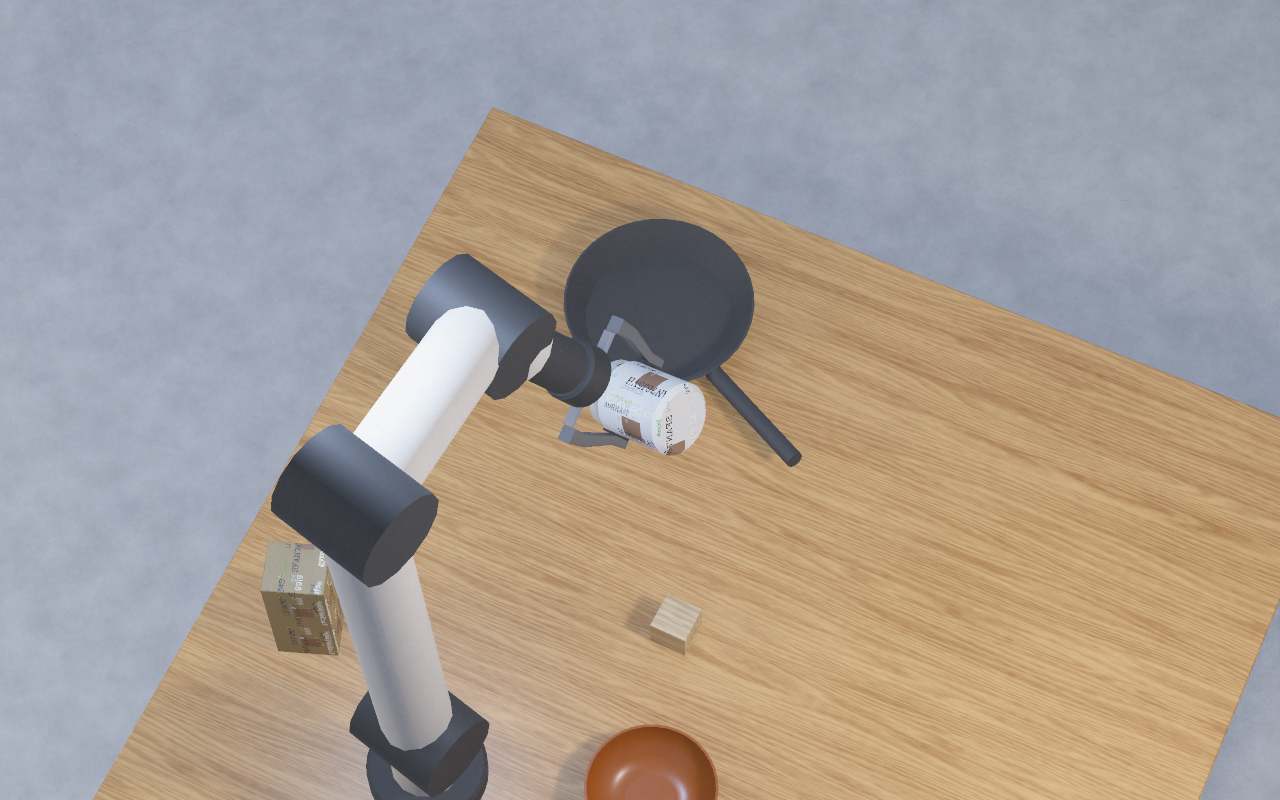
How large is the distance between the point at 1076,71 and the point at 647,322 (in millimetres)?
1309

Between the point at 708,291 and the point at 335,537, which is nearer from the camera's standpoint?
the point at 335,537

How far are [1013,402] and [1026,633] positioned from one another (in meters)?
0.312

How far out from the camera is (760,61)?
4.928 metres

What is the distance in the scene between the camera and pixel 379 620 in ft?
10.080

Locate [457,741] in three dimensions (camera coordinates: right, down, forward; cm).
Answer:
(-20.4, 38.1, 342.5)

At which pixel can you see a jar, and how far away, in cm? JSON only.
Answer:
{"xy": [651, 407], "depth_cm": 339.1}

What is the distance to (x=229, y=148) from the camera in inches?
191.39

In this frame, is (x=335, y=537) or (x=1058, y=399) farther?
(x=1058, y=399)

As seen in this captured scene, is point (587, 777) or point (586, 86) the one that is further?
point (586, 86)

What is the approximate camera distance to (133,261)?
187.72 inches

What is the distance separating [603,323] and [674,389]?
1.656ft

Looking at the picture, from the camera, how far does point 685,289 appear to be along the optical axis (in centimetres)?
390.8

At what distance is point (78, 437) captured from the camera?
182.23 inches

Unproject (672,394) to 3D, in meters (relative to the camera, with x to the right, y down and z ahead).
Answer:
(0.036, -0.006, 3.393)

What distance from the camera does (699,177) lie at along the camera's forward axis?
190.12 inches

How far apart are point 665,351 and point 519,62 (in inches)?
46.82

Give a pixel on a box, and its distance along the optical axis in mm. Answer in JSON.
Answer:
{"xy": [301, 599], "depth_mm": 3540}

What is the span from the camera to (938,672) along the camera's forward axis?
12.037 feet
